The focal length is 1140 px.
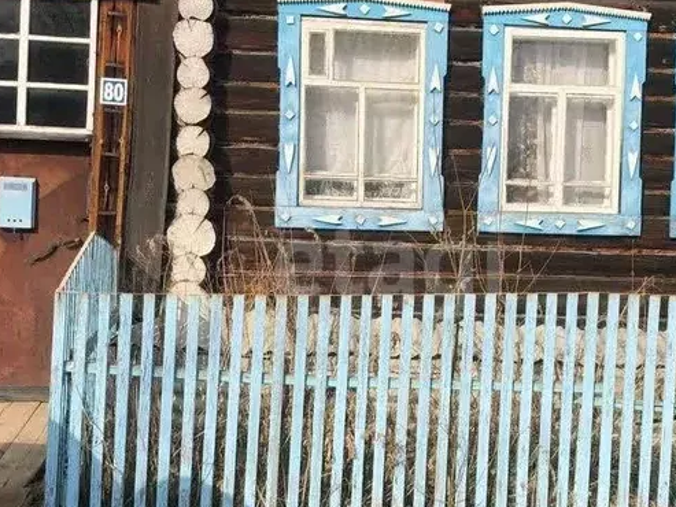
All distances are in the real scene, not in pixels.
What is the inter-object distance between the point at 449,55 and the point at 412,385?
3866mm

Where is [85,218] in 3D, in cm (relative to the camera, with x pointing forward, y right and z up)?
(850, -185, 26)

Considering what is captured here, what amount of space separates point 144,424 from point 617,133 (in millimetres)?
4969

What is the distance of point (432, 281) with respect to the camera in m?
8.46

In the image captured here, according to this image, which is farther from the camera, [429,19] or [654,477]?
[429,19]

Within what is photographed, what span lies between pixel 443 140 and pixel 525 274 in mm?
1189

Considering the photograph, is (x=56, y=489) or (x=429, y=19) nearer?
(x=56, y=489)

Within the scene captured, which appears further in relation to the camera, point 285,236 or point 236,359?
point 285,236

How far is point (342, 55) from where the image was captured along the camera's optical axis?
8.52 metres

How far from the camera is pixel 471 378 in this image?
526 cm

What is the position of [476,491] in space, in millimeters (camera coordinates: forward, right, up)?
(5251, 641, -1099)

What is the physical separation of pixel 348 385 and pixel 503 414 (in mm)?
726

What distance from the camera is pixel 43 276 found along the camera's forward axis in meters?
8.52

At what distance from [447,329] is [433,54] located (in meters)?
3.74

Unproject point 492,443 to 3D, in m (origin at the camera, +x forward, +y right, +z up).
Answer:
(5.48, 0.75, -0.92)

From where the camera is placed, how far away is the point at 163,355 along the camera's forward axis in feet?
17.1

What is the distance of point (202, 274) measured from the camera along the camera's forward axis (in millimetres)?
8153

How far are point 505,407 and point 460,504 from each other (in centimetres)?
50

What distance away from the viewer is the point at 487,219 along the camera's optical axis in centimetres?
857

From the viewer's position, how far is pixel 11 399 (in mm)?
8553

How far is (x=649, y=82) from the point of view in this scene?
8.77 m
